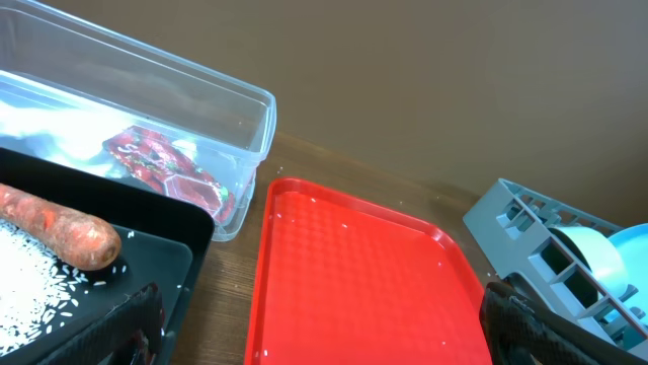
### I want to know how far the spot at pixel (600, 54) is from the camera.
0.563 meters.

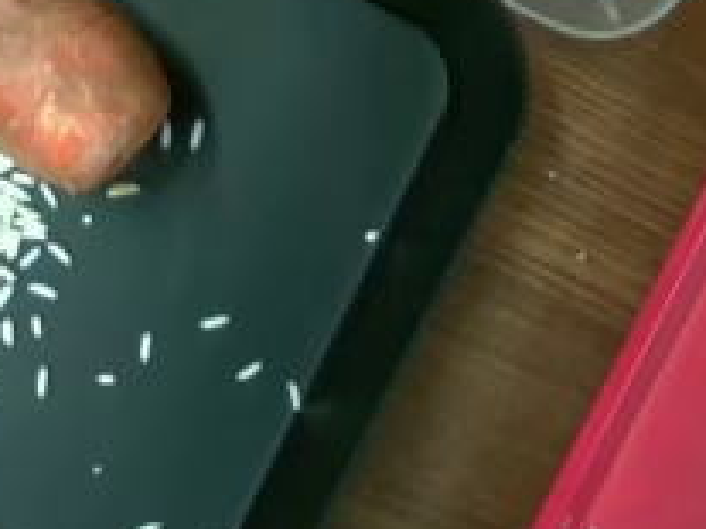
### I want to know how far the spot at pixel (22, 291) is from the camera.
0.248 meters.

